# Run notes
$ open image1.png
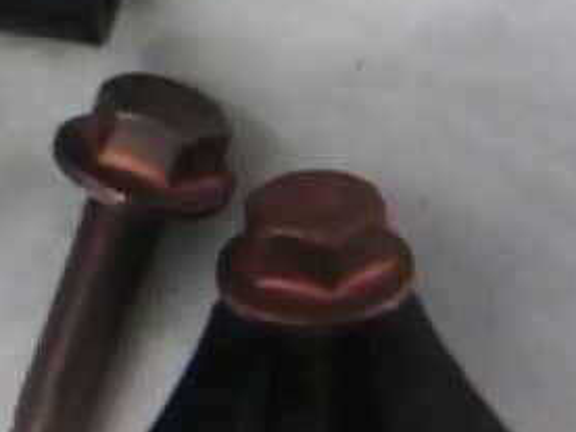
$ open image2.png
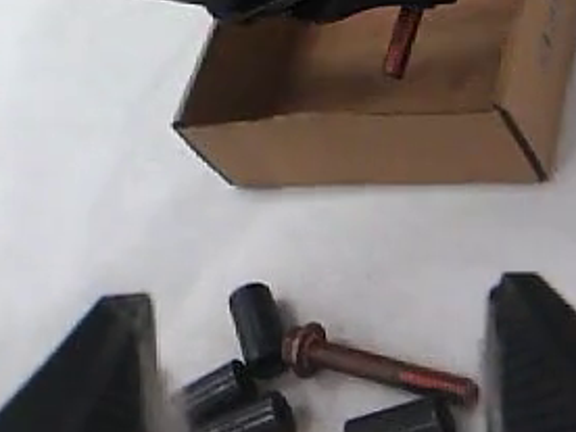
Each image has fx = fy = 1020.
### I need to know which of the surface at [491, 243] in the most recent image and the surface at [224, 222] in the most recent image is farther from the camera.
surface at [224, 222] in the most recent image

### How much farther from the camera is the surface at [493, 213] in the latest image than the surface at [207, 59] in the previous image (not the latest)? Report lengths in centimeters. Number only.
26.4

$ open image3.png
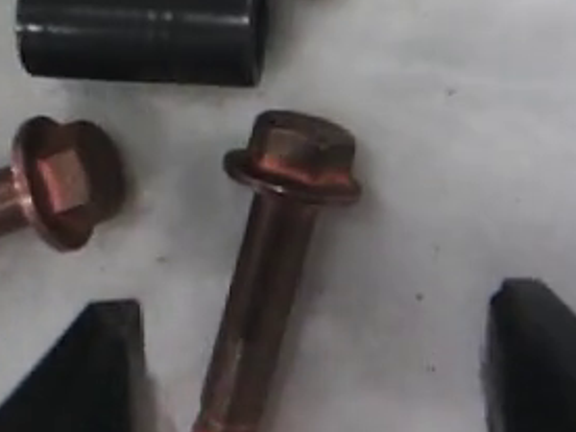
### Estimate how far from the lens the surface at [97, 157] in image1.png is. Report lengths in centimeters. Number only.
10.9

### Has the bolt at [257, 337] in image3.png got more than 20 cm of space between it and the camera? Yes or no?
No.

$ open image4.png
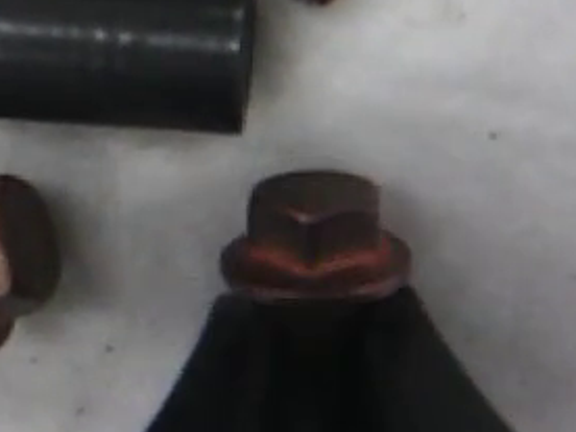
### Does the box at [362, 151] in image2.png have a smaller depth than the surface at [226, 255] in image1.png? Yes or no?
No.

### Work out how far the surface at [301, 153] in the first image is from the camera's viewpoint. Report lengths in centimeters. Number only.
12.1

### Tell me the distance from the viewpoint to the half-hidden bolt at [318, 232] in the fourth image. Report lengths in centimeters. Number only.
10.3

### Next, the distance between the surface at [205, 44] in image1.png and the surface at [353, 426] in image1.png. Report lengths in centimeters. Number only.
4.4

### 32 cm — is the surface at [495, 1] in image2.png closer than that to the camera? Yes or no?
No.

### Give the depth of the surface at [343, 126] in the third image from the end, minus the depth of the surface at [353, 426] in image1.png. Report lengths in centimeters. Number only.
28.9

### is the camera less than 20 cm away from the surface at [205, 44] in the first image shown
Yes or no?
Yes.

